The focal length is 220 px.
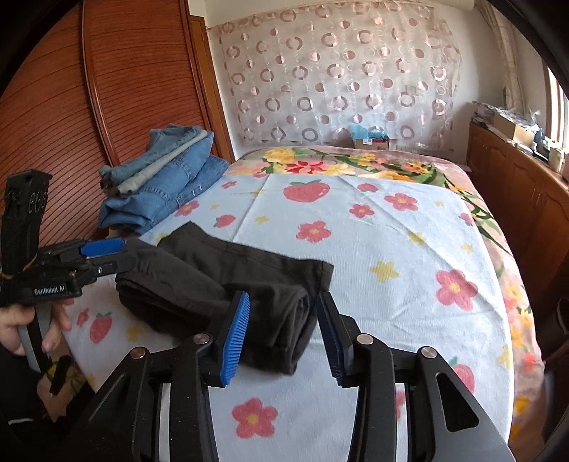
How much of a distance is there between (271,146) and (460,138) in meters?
1.923

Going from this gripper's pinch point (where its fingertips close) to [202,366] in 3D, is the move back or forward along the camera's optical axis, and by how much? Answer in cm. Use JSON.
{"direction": "back", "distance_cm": 6.4}

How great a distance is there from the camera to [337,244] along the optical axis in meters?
0.256

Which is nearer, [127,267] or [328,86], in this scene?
[127,267]

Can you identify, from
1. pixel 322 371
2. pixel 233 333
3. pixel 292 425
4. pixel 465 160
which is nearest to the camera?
pixel 233 333

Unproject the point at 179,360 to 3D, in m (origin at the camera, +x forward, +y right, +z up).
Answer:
(0.063, -0.037, -0.041)

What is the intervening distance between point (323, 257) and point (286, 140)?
209.3cm

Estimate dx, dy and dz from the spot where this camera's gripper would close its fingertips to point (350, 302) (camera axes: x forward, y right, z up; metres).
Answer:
(0.064, 0.061, -0.019)

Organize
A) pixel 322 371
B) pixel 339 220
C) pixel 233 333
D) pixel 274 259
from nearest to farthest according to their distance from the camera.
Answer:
pixel 233 333 < pixel 322 371 < pixel 274 259 < pixel 339 220

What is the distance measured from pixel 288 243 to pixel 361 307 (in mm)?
121

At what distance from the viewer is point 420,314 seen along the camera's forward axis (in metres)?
0.166

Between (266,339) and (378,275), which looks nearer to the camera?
(266,339)

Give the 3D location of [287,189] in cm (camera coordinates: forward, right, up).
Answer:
(37.9, 0.6, 9.3)

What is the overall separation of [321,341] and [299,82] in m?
2.114

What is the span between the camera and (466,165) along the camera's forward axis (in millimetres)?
1472

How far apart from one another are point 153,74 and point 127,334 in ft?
3.935

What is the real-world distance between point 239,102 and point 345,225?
2.245 metres

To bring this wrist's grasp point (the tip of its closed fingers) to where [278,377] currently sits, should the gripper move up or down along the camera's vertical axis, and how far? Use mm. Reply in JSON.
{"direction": "down", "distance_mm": 70}

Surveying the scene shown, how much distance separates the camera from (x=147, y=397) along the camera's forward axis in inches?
1.91

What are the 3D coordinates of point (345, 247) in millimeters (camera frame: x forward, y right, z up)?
(249, 71, -6)

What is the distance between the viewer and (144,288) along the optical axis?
0.156 m

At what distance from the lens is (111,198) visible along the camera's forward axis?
30.0 centimetres

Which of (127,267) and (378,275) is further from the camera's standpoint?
(378,275)

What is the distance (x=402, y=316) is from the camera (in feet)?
0.559

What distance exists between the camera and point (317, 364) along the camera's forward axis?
15.4 cm

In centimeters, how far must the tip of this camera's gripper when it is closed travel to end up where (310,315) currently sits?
5.7

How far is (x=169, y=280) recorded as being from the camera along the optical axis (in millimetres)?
165
